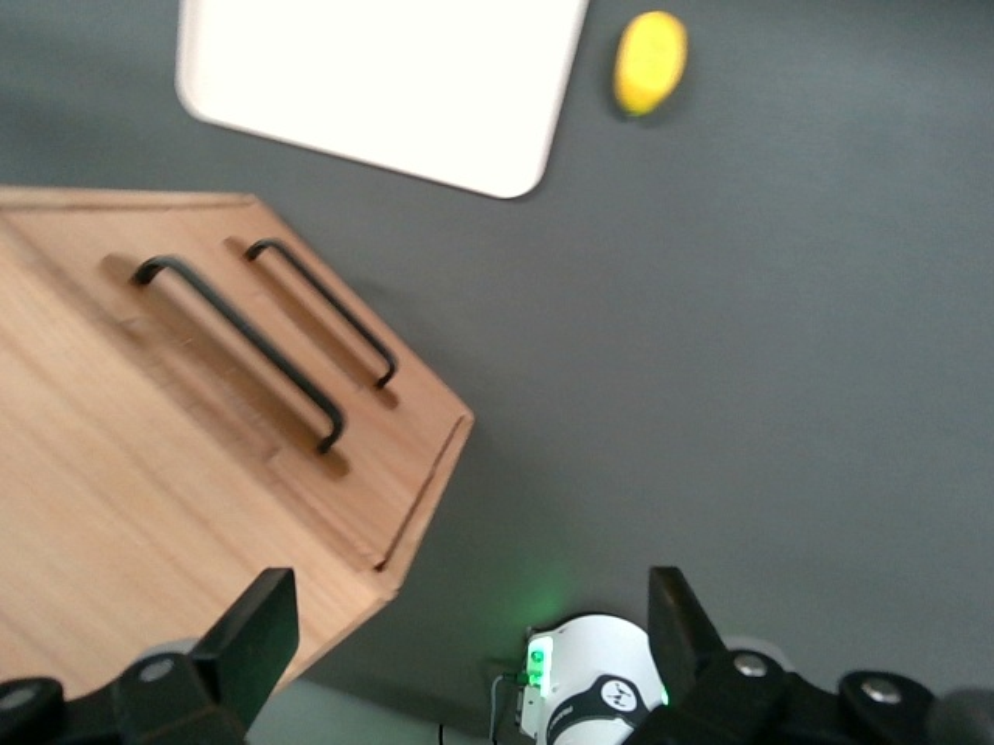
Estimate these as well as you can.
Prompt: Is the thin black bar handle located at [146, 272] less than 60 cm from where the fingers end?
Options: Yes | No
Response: Yes

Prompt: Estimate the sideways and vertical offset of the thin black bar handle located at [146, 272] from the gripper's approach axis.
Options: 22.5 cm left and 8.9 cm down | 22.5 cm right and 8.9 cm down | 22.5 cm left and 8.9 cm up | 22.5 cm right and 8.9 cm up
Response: 22.5 cm left and 8.9 cm up

